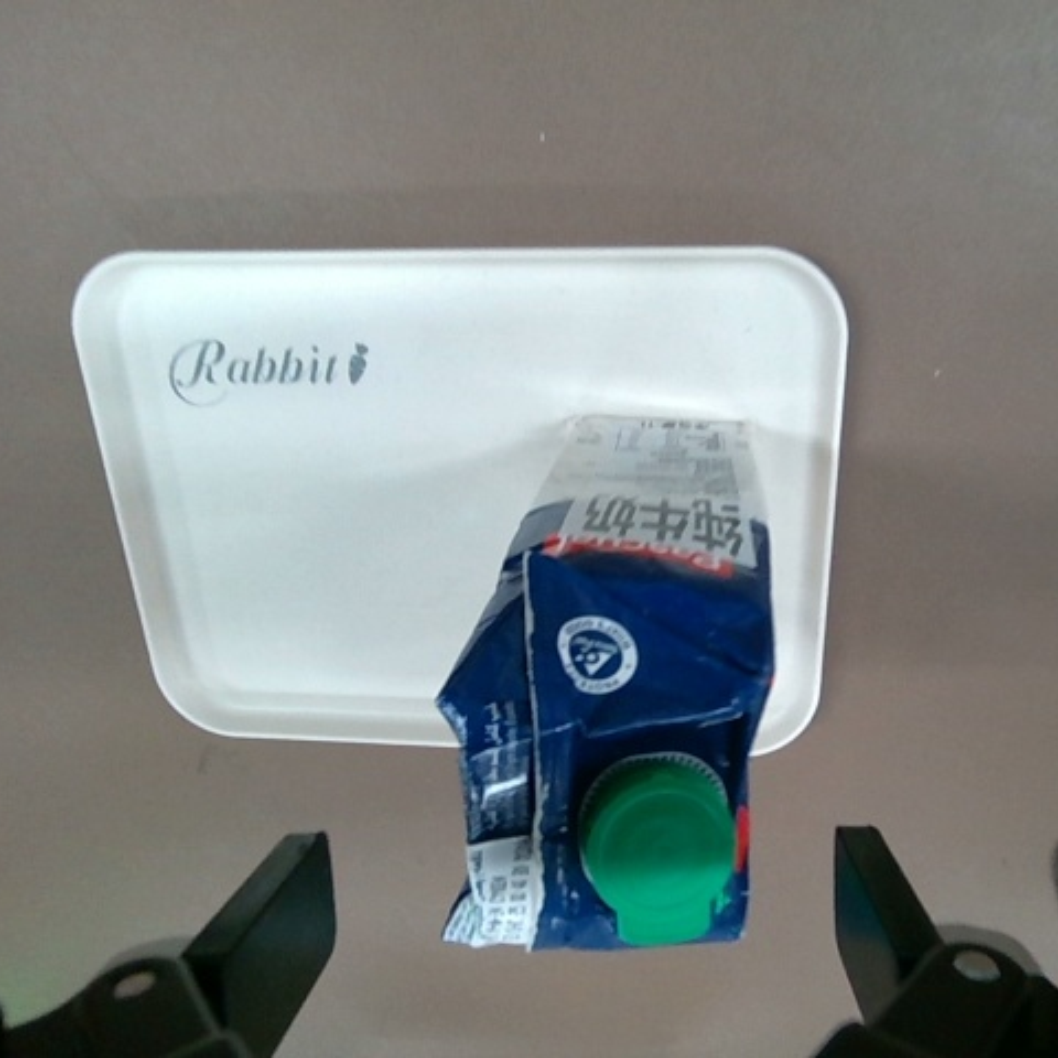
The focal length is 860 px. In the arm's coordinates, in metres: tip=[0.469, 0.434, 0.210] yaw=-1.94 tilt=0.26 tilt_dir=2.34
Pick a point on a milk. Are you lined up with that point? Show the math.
Milk: at (624, 660)
Going straight down, the gripper lands at: (584, 842)
Offset right in the image ≈ 0.006 m
Offset up in the image ≈ 0.028 m
Image right, in the arm's axes = (cos(yaw), sin(yaw)) = (cos(-1.94), sin(-1.94)) = (-0.361, -0.933)
Image up, in the arm's axes = (-sin(yaw), cos(yaw)) = (0.933, -0.361)
Move = offset right × image right + offset up × image up = 0.006 × (-0.361, -0.933) + 0.028 × (0.933, -0.361) = (0.024, -0.016) m
Goal = tip + move = (0.469, 0.434) + (0.024, -0.016) = (0.493, 0.418) m
Length of the move = √(0.024² + (-0.016)²) = 0.029 m
Lined up (within 0.02 m)? 0.029 ≥ 0.02, so no
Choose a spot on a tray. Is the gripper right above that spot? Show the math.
Tray: at (327, 552)
Going straight down, the gripper lands at: (584, 842)
Offset right in the image ≈ -0.147 m
Offset up in the image ≈ -0.022 m, after correcting for the viewing angle (in raw pixels, the point is above the landing spot)
Image right, in the arm's axes = (cos(yaw), sin(yaw)) = (cos(-1.94), sin(-1.94)) = (-0.361, -0.933)
Image up, in the arm's axes = (-sin(yaw), cos(yaw)) = (0.933, -0.361)
Move = offset right × image right + offset up × image up = -0.147 × (-0.361, -0.933) + (-0.022) × (0.933, -0.361) = (0.033, 0.145) m
Goal = tip + move = (0.469, 0.434) + (0.033, 0.145) = (0.502, 0.579) m
Length of the move = √(0.033² + 0.145²) = 0.149 m
Lined up (within 0.02 m)? 0.149 ≥ 0.02, so no
